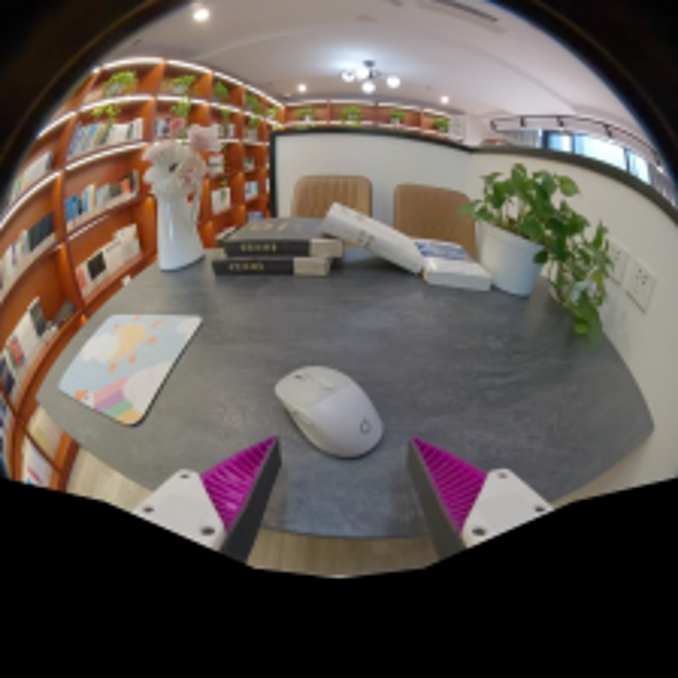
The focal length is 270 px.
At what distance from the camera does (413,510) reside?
0.168 meters

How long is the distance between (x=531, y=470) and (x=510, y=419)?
0.221 feet

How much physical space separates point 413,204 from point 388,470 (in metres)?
1.081

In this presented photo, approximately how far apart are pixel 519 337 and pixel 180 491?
0.446 meters

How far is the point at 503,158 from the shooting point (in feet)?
2.553

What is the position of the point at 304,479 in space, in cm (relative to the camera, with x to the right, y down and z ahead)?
(-2.8, 11.4, 19.0)

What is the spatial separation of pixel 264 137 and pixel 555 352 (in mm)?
4287

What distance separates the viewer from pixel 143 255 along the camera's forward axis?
1382mm

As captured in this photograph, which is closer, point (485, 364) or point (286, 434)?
point (286, 434)

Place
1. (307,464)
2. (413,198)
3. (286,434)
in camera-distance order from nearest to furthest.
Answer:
(307,464) < (286,434) < (413,198)

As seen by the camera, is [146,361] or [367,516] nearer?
[367,516]

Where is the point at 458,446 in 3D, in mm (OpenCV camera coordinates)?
(110, 100, 213)

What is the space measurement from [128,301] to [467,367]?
2.047 feet

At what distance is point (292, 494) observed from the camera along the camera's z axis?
0.179m

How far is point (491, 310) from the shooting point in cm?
41.2

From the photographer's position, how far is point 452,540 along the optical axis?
63mm

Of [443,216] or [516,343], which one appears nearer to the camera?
[516,343]

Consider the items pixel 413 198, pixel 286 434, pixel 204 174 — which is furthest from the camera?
pixel 413 198

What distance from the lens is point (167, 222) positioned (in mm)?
473

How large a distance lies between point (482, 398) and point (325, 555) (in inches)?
31.83

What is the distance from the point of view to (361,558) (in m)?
0.651

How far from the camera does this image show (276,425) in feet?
0.761

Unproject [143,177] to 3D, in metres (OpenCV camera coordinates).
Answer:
(-1.375, -1.131, 1.167)
